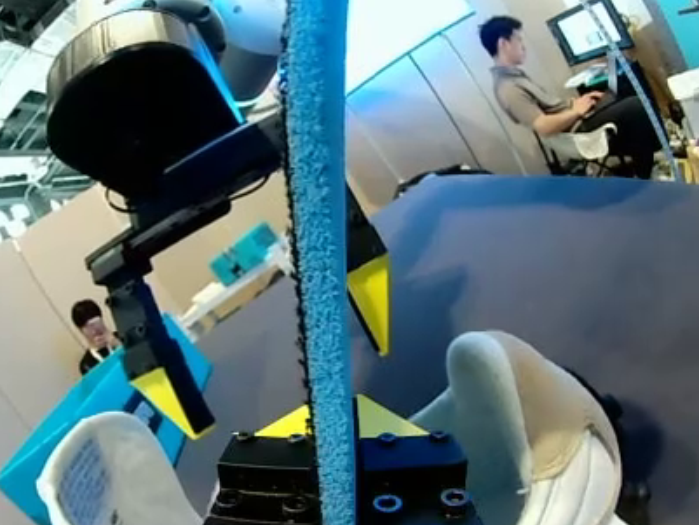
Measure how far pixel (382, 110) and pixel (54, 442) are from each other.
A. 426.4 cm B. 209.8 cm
B
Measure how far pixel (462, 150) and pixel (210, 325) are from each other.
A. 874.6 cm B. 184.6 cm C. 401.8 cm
B
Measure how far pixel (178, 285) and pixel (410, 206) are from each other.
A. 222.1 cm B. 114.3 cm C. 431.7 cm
A
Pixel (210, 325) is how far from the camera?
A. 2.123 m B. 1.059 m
A
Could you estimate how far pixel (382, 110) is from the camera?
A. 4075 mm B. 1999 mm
B
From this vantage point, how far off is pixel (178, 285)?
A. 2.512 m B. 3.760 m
A
